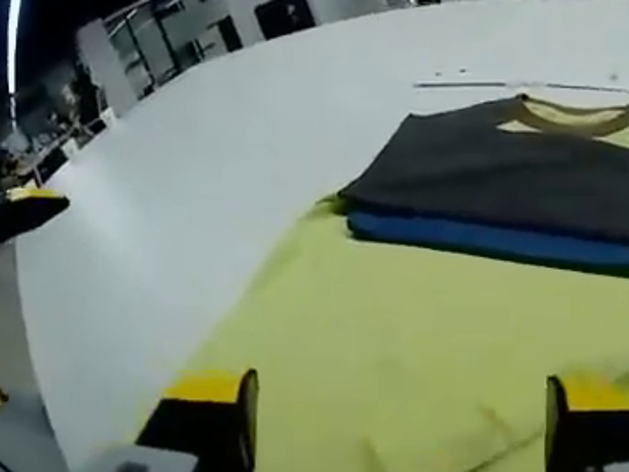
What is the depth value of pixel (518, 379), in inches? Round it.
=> 6
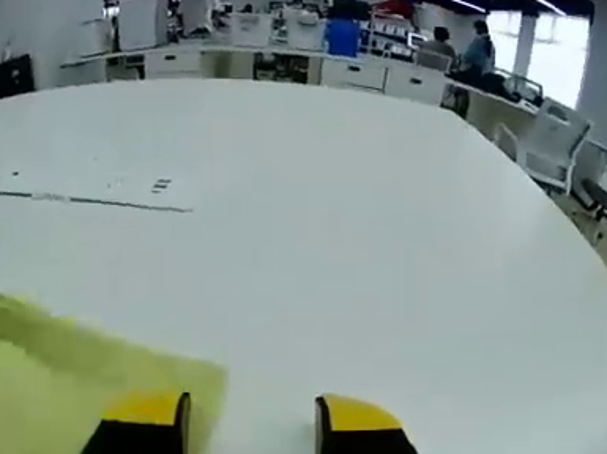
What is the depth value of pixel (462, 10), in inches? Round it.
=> 184
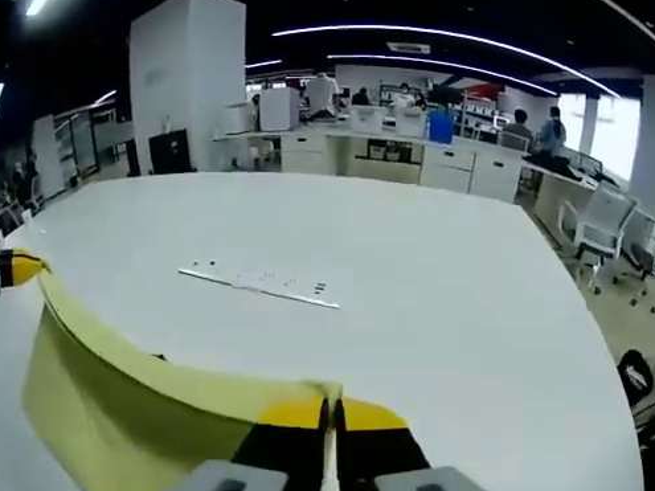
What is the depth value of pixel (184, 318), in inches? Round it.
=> 13
